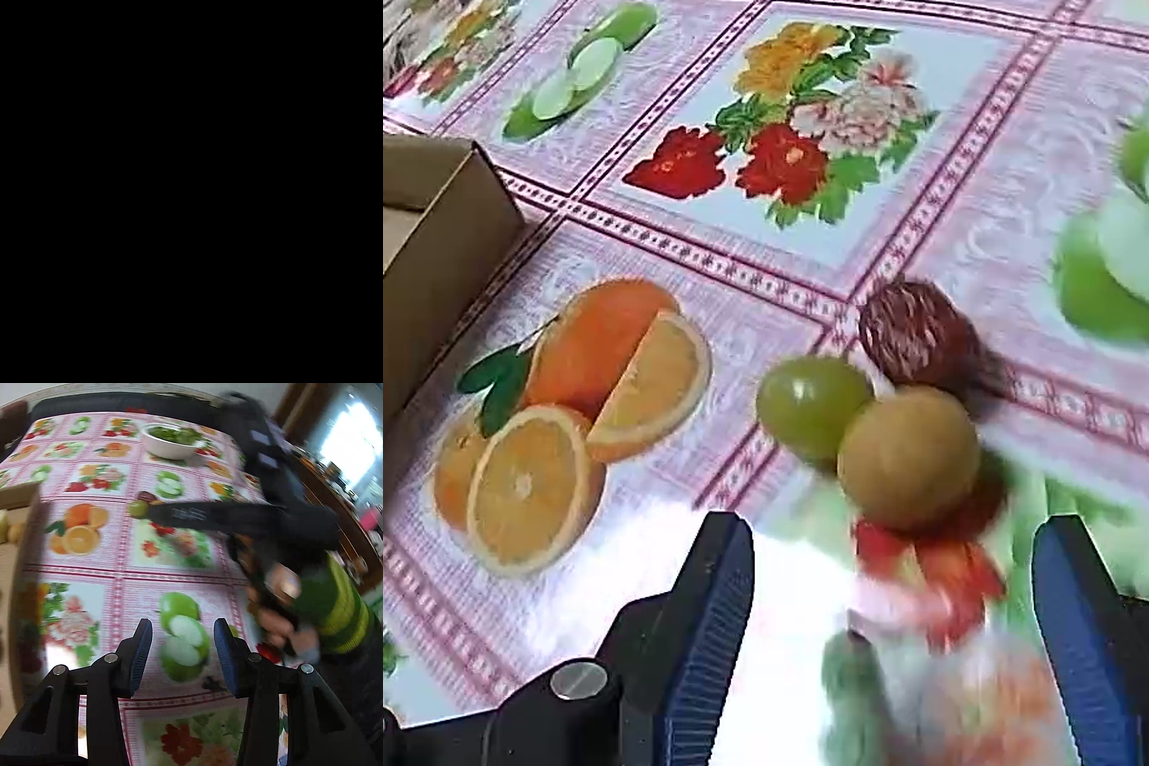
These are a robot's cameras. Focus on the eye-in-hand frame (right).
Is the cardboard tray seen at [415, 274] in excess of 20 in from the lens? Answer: no
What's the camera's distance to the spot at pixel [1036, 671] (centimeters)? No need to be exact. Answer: 13 cm
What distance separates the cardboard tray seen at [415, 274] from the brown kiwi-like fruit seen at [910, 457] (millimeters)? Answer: 165 mm
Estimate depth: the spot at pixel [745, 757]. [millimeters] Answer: 139 mm
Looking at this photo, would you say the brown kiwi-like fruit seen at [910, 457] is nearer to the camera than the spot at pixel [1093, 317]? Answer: yes
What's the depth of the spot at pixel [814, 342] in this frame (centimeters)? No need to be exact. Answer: 19 cm
